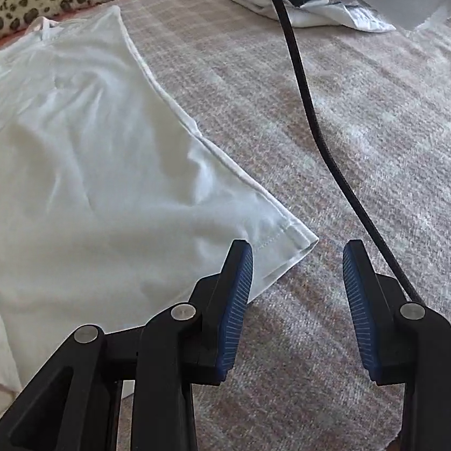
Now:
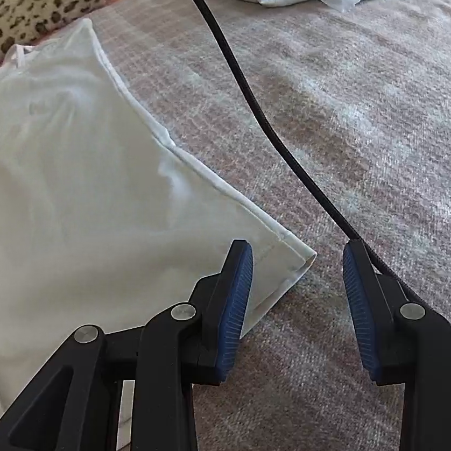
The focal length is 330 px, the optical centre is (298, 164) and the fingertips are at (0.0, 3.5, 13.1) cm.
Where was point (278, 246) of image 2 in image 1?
[289, 229]
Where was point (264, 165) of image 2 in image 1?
[278, 165]
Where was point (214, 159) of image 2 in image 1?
[235, 153]
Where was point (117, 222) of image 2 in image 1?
[146, 195]
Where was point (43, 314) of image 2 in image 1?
[63, 268]
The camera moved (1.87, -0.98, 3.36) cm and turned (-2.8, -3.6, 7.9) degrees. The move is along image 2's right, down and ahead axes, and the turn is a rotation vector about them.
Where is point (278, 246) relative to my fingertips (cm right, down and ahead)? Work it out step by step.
In image 1: (289, 229)
Lens distortion: small
With the camera's turn undone = (289, 229) rotated by (2.8, 3.6, -7.9) degrees = (318, 212)
Disparity in x = 318 − 278 = 40 px
Pixels from centre = 318 − 298 = 20 px
Depth = (focal length × move right − pixels from centre × move ahead) ÷ disparity = (330 × 1.87 − 20 × 3.36) ÷ 40 = (617.1 − 67.2) ÷ 40 = 549.9 ÷ 40 = 13.7 cm
Right of the camera = (x − centre x) × depth ÷ focal length = (278 − 298) × 13.7 ÷ 330 = -0.8 cm
Down from the camera = (y − centre y) × depth ÷ focal length = (246 − 164) × 13.7 ÷ 330 = 3.4 cm
From the fingertips = (right, down, depth) − fingertips = (-0.8, 3.4, 13.7) − (0.0, 3.5, 13.1) = (-0.8, -0.1, 0.6) cm
Between the fingers? maybe
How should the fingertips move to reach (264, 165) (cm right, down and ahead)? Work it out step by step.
In image 1: (278, 165)
Lens distortion: small
With the camera's turn undone = (278, 165) rotated by (2.8, 3.6, -7.9) degrees = (298, 150)
Disparity in x = 298 − 264 = 34 px
Pixels from centre = 298 − 298 = 0 px
Depth = (focal length × move right − pixels from centre × move ahead) ÷ disparity = (330 × 1.87 − 0 × 3.36) ÷ 34 = (617.1 − 0) ÷ 34 = 617.1 ÷ 34 = 18.2 cm
Right of the camera = (x − centre x) × depth ÷ focal length = (264 − 298) × 18.2 ÷ 330 = -1.9 cm
Down from the camera = (y − centre y) × depth ÷ focal length = (165 − 164) × 18.2 ÷ 330 = 0.1 cm
From the fingertips = (right, down, depth) − fingertips = (-1.9, 0.1, 18.2) − (0.0, 3.5, 13.1) = (-1.9, -3.4, 5.1) cm
Between the fingers? no
